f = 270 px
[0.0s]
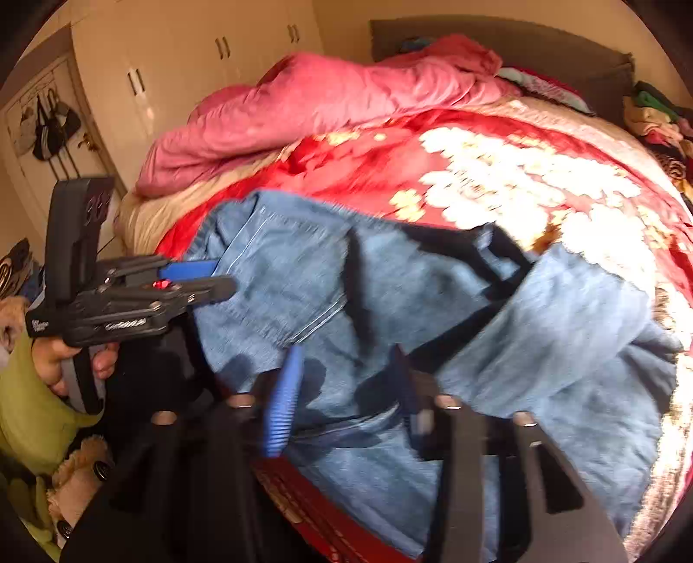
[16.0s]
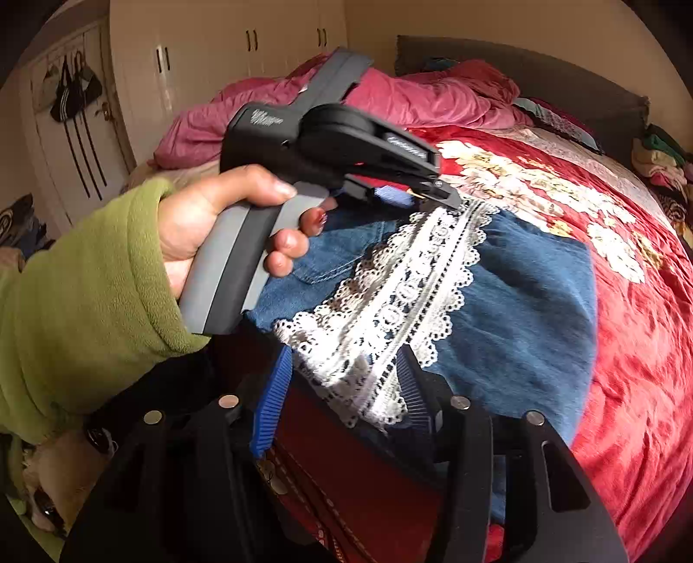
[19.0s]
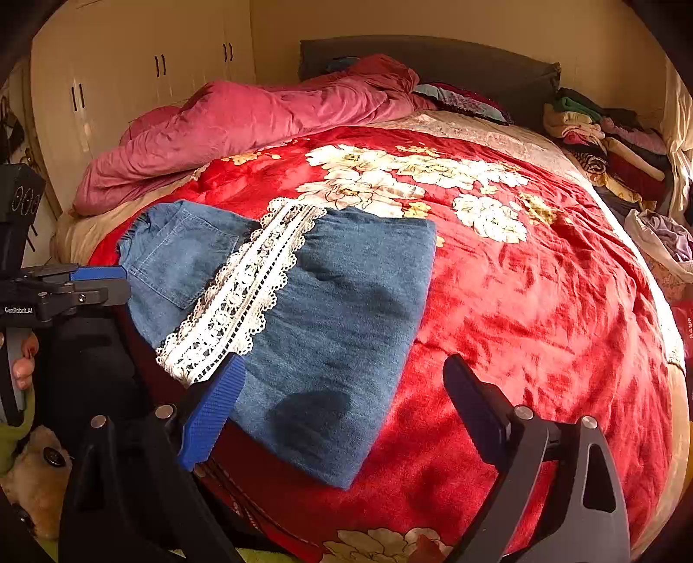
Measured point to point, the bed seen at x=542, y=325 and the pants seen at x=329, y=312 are 18.4 cm apart.
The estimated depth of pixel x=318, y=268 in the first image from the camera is 20.5 cm.
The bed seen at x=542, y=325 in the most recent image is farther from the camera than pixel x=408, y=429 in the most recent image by 3.9 cm.
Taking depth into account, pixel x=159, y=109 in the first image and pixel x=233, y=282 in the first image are 222.1 cm apart.
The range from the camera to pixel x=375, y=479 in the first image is 11.6 cm.
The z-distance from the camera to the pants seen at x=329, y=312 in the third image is 19.1 cm.
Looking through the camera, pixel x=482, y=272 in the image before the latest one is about 16.2 cm away.
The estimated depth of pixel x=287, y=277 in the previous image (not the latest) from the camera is 19.8 cm.
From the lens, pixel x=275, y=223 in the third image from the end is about 22.8 cm away.
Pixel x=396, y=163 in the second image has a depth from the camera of 14.0 cm.
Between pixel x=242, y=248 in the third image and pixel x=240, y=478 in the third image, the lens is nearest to pixel x=240, y=478 in the third image.
